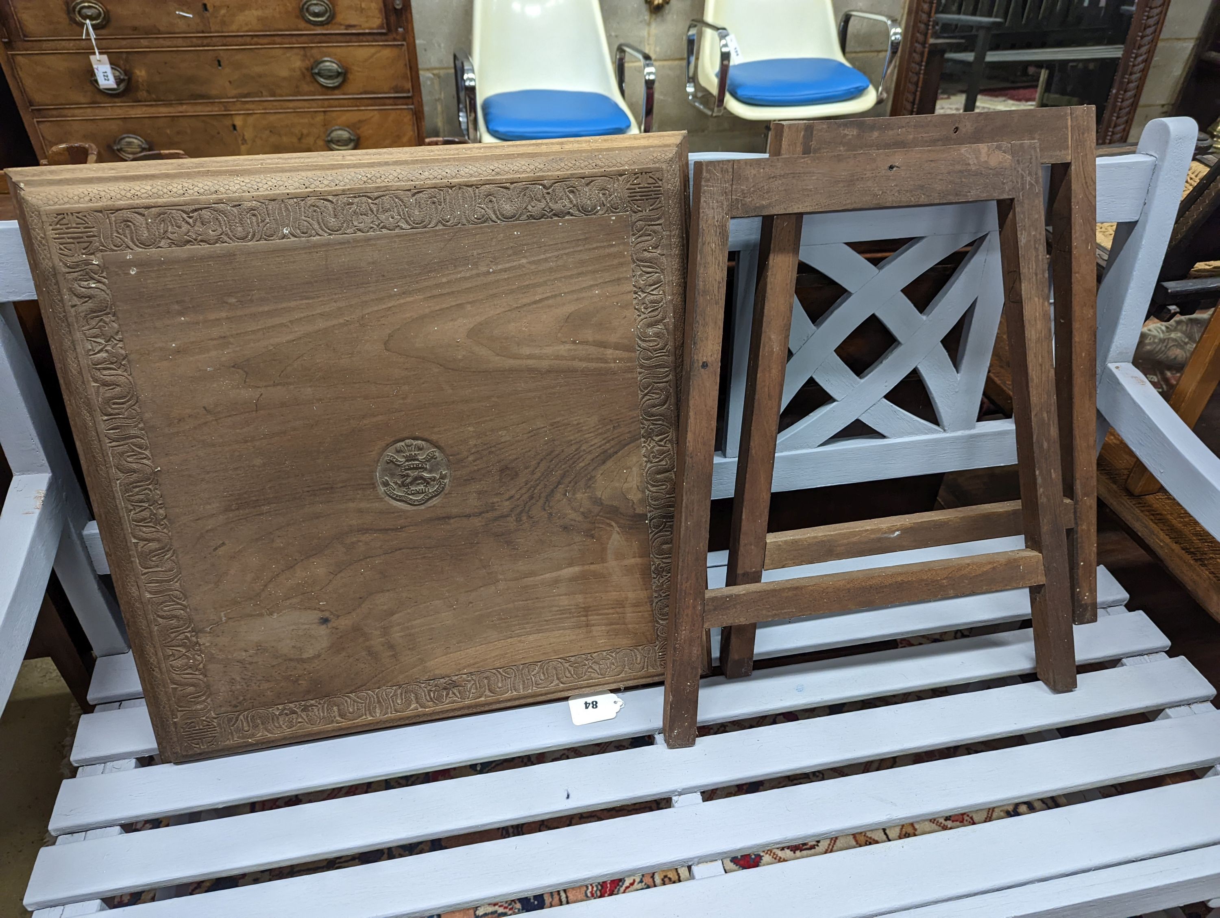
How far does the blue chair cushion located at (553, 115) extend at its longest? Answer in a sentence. The overall length of the blue chair cushion located at (553, 115) works out to 33.1 centimeters.
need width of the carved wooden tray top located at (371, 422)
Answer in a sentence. Measured across, the carved wooden tray top located at (371, 422) comes to 60.3 centimeters.
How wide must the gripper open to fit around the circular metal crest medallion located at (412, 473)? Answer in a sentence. The physical width of the circular metal crest medallion located at (412, 473) comes out to 7.2 centimeters.
